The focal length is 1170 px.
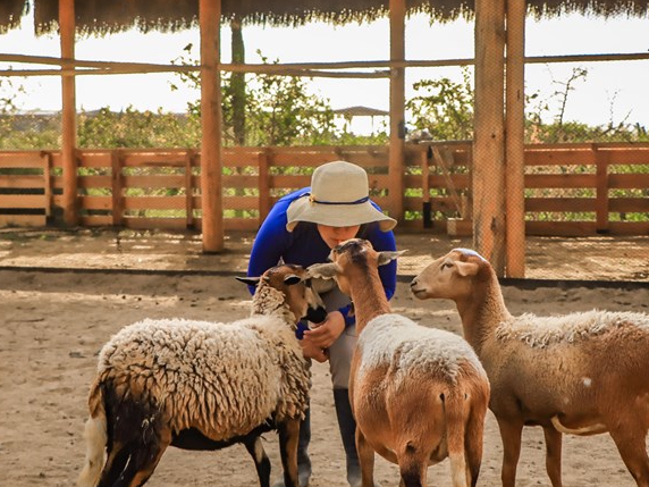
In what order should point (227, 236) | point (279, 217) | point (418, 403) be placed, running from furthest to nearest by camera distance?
point (227, 236) > point (279, 217) > point (418, 403)

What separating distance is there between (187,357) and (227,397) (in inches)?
8.6

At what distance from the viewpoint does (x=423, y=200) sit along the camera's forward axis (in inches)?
623

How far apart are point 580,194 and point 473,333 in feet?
44.4

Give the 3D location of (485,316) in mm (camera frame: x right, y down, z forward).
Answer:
(661, 299, 4816)

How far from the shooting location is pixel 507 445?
15.0ft

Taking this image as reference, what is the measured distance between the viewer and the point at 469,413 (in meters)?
3.95

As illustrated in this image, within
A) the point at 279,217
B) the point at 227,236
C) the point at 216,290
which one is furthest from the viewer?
the point at 227,236

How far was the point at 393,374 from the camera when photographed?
405 cm

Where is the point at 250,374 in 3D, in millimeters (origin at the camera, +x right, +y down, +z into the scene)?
(-285, 500, 4494)

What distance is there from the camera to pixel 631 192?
17.0m

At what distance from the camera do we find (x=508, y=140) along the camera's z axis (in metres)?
10.5

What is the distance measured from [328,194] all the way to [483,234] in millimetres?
5714

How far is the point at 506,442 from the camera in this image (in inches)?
180

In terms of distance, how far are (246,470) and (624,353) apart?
2.18m

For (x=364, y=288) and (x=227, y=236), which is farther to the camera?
(x=227, y=236)

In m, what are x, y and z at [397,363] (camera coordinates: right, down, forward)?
(0.25, 0.42, 4.06)

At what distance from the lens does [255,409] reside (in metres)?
4.50

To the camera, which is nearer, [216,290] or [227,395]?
[227,395]

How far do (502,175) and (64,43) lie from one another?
25.2 feet

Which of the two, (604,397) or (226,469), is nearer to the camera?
(604,397)

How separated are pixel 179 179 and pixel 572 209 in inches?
222

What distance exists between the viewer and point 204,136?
43.4 feet
